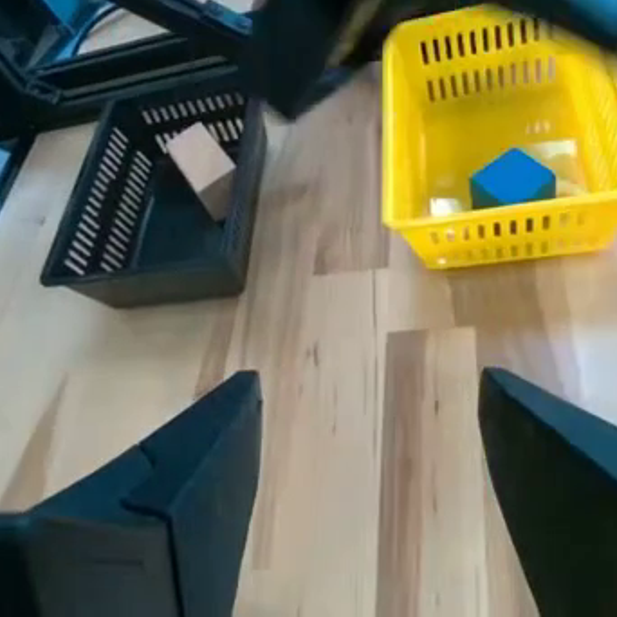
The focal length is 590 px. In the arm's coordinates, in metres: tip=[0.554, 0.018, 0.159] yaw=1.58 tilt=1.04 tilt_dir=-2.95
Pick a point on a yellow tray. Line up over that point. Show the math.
Yellow tray: at (497, 85)
Going straight down, the gripper lands at: (469, 574)
Offset right in the image ~ 0.058 m
Offset up in the image ~ 0.268 m
Image right, in the arm's axes = (cos(yaw), sin(yaw)) = (cos(1.58), sin(1.58)) = (-0.009, 1.000)
Image up, in the arm's axes = (-sin(yaw), cos(yaw)) = (-1.000, -0.009)
Move = offset right * image right + offset up * image up = 0.058 * (-0.009, 1.000) + 0.268 * (-1.000, -0.009) = (-0.269, 0.056) m
Goal = tip + move = (0.554, 0.018) + (-0.269, 0.056) = (0.285, 0.074) m
Length of the move = sqrt((-0.269)**2 + 0.056**2) = 0.275 m
Lined up to begin with (within 0.02 m)? 0.275 >= 0.02, so no
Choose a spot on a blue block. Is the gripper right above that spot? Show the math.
Blue block: at (516, 181)
Going straight down, the gripper lands at: (469, 574)
Offset right in the image ~ 0.052 m
Offset up in the image ~ 0.168 m
Image right, in the arm's axes = (cos(yaw), sin(yaw)) = (cos(1.58), sin(1.58)) = (-0.009, 1.000)
Image up, in the arm's axes = (-sin(yaw), cos(yaw)) = (-1.000, -0.009)
Move = offset right * image right + offset up * image up = 0.052 * (-0.009, 1.000) + 0.168 * (-1.000, -0.009) = (-0.168, 0.050) m
Goal = tip + move = (0.554, 0.018) + (-0.168, 0.050) = (0.386, 0.068) m
Length of the move = sqrt((-0.168)**2 + 0.050**2) = 0.175 m
Lined up (within 0.02 m)? 0.175 >= 0.02, so no
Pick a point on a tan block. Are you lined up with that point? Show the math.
Tan block: at (204, 163)
Going straight down, the gripper lands at: (469, 574)
Offset right in the image ~ -0.125 m
Offset up in the image ~ 0.236 m
Image right, in the arm's axes = (cos(yaw), sin(yaw)) = (cos(1.58), sin(1.58)) = (-0.009, 1.000)
Image up, in the arm's axes = (-sin(yaw), cos(yaw)) = (-1.000, -0.009)
Move = offset right * image right + offset up * image up = -0.125 * (-0.009, 1.000) + 0.236 * (-1.000, -0.009) = (-0.235, -0.127) m
Goal = tip + move = (0.554, 0.018) + (-0.235, -0.127) = (0.319, -0.109) m
Length of the move = sqrt((-0.235)**2 + (-0.127)**2) = 0.267 m
Lined up (within 0.02 m)? 0.267 >= 0.02, so no
